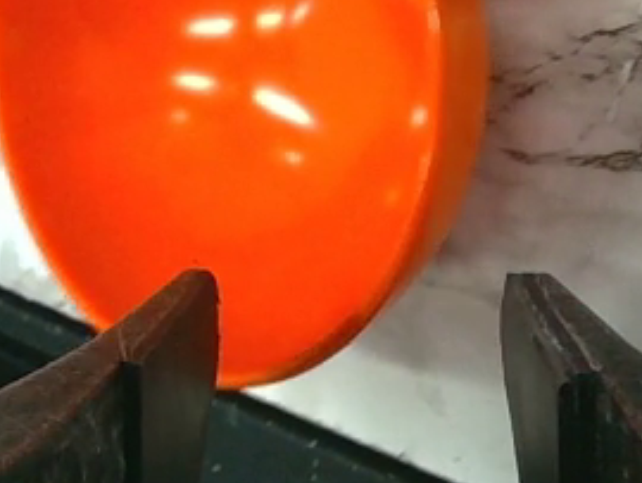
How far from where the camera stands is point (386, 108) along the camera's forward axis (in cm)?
18.4

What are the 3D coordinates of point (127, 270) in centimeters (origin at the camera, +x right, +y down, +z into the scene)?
(-3.9, 0.6, 19.6)

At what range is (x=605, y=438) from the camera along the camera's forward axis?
82mm

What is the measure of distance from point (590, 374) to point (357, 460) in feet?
0.452

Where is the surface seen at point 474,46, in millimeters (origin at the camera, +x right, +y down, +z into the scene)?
(23, -29, 137)

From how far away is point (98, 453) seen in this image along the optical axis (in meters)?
0.088

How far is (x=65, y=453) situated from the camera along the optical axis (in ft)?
0.275

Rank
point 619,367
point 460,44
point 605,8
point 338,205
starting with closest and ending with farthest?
point 619,367, point 460,44, point 605,8, point 338,205

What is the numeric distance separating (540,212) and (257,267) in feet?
0.187

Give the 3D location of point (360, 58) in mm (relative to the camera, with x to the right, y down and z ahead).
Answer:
(8, -37, 186)

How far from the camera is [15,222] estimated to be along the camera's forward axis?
1.002ft

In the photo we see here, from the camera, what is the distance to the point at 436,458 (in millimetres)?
211

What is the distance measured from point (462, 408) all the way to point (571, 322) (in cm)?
9.1

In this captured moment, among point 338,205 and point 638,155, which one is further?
point 338,205

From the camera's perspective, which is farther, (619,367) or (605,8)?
(605,8)

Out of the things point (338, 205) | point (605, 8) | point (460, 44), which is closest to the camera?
point (460, 44)

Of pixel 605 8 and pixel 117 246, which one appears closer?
pixel 605 8

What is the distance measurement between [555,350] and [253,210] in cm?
10.3

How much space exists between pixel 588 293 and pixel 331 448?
0.275 ft

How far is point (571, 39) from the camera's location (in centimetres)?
17.2

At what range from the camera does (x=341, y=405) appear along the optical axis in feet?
0.744

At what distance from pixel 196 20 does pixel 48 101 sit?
1.39 inches

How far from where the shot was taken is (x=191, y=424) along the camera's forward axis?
124mm
